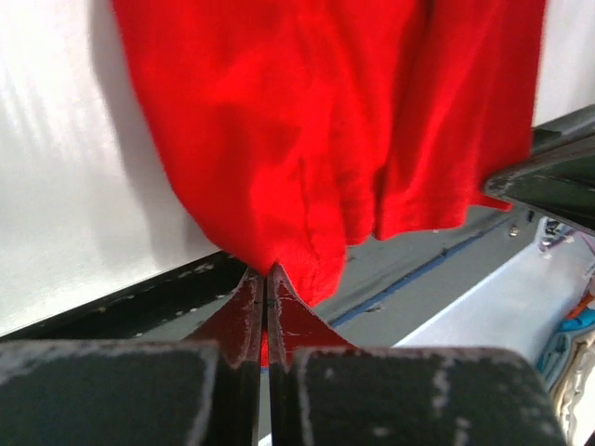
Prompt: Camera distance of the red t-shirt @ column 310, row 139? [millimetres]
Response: Judging by eye, the red t-shirt @ column 310, row 139 is 175 millimetres from the camera.

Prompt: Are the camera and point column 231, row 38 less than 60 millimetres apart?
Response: no

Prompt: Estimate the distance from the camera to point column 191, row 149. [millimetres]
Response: The z-distance from the camera to point column 191, row 149 is 137 millimetres.

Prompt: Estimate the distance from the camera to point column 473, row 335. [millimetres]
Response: The range from the camera to point column 473, row 335 is 438 millimetres.

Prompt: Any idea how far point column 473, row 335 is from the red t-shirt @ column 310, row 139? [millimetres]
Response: The estimated distance from the red t-shirt @ column 310, row 139 to point column 473, row 335 is 357 millimetres.

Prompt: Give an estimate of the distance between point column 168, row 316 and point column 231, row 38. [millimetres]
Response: The straight-line distance between point column 168, row 316 and point column 231, row 38 is 112 millimetres.

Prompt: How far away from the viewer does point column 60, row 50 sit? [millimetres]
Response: From the lens, point column 60, row 50 is about 106 millimetres away.

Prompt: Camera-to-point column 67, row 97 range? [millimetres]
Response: In camera coordinates, point column 67, row 97 has a depth of 112 millimetres.

